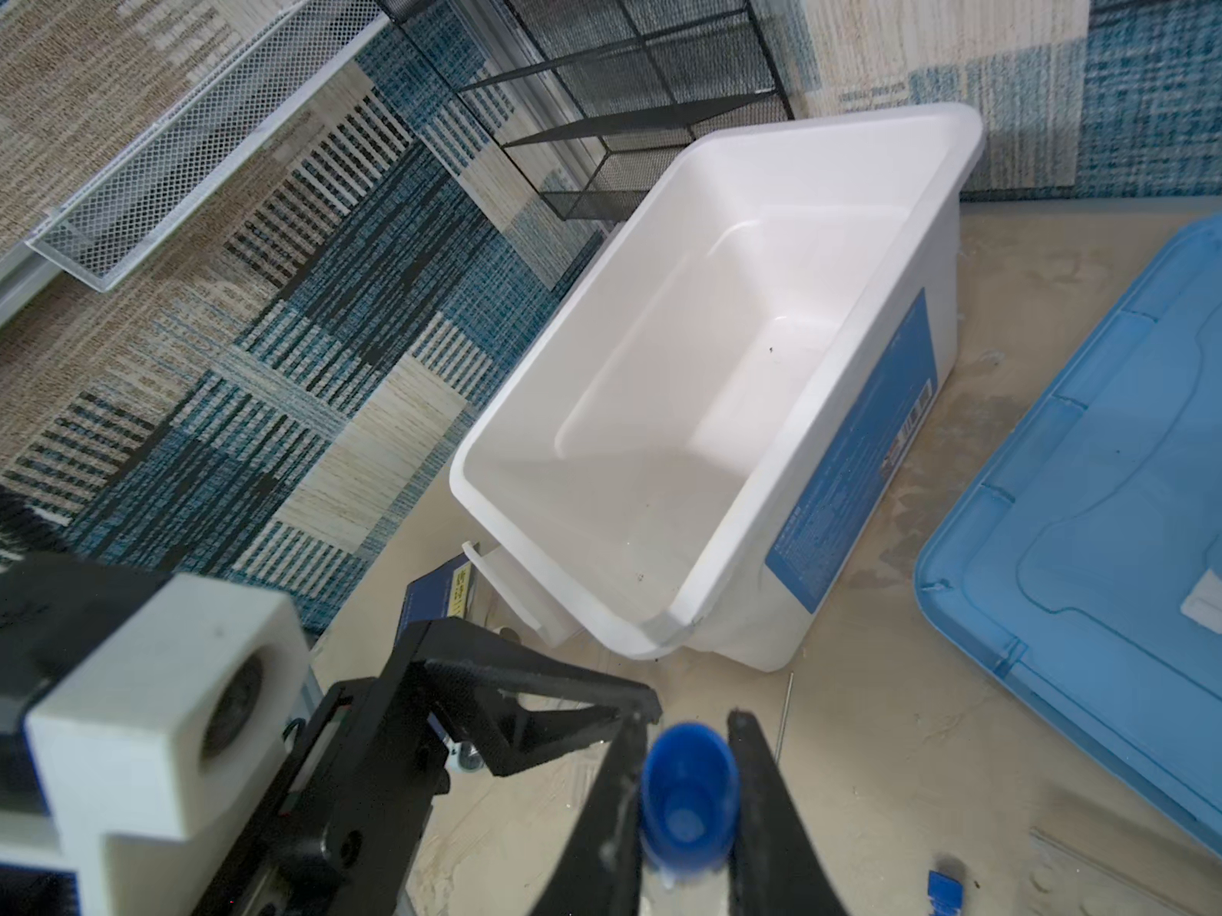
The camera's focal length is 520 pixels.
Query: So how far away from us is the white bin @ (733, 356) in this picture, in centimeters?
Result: Somewhere near 49.8 cm.
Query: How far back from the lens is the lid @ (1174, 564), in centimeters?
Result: I'd estimate 27.7 cm.
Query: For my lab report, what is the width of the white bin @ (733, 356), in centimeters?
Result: Roughly 26.0 cm.
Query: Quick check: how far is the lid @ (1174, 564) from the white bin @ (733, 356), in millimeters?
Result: 340 mm or so.
